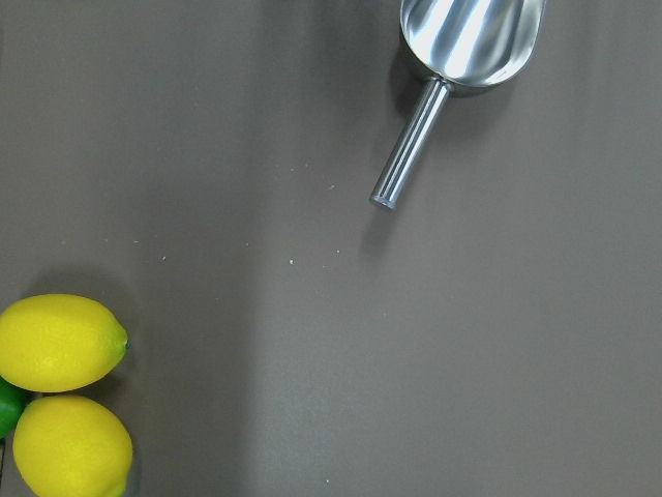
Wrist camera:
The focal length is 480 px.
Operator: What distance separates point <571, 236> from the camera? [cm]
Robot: The depth is 37.4 cm.
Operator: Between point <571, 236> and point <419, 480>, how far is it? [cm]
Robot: About 22.7 cm apart.
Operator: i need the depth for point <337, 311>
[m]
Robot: I'd say 0.373 m.
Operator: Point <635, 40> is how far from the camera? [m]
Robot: That's 0.368 m.
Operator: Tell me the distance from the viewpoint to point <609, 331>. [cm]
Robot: I'd say 37.8 cm.
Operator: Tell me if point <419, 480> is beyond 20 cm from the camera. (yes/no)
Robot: yes
